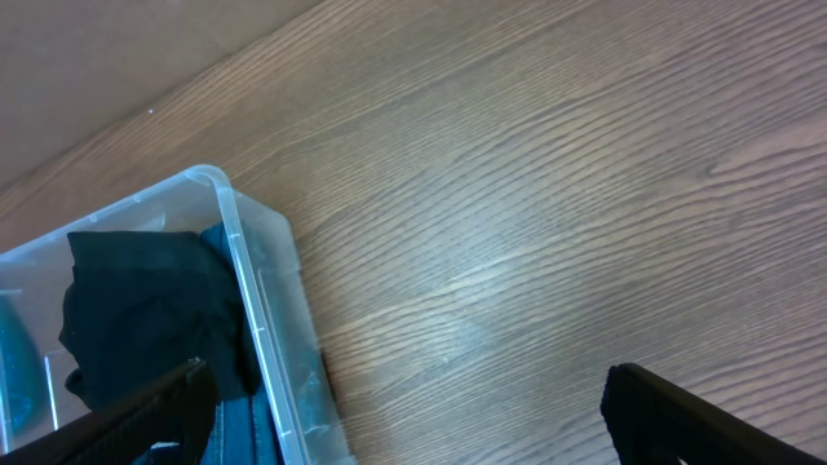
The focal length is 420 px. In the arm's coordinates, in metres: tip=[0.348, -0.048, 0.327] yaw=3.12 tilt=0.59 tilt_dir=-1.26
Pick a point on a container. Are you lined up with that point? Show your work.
Container: pixel (194, 200)
Where the gripper would land: (482, 306)
Error right in the image ≈ -0.260 m
Error up in the image ≈ 0.099 m
Image right, in the arm's axes = (cos(yaw), sin(yaw)) = (cos(3.12), sin(3.12)) = (-1.000, 0.022)
Image up, in the arm's axes = (-sin(yaw), cos(yaw)) = (-0.022, -1.000)
Move = error right × image right + error up × image up = -0.260 × (-1.000, 0.022) + 0.099 × (-0.022, -1.000) = (0.258, -0.105) m
Target = tip + move = (0.348, -0.048) + (0.258, -0.105) = (0.606, -0.153) m
Distance to move = √(0.258² + (-0.105)²) = 0.279 m
Lined up (within 0.02 m)? 0.279 ≥ 0.02, so no
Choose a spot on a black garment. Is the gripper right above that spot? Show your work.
Black garment: pixel (153, 308)
Where the gripper would land: (482, 306)
Error right in the image ≈ -0.291 m
Error up in the image ≈ -0.001 m
Image right, in the arm's axes = (cos(yaw), sin(yaw)) = (cos(3.12), sin(3.12)) = (-1.000, 0.022)
Image up, in the arm's axes = (-sin(yaw), cos(yaw)) = (-0.022, -1.000)
Move = error right × image right + error up × image up = -0.291 × (-1.000, 0.022) + (-0.001) × (-0.022, -1.000) = (0.291, -0.005) m
Target = tip + move = (0.348, -0.048) + (0.291, -0.005) = (0.639, -0.053) m
Distance to move = √(0.291² + (-0.005)²) = 0.291 m
Lined up (within 0.02 m)? 0.291 ≥ 0.02, so no
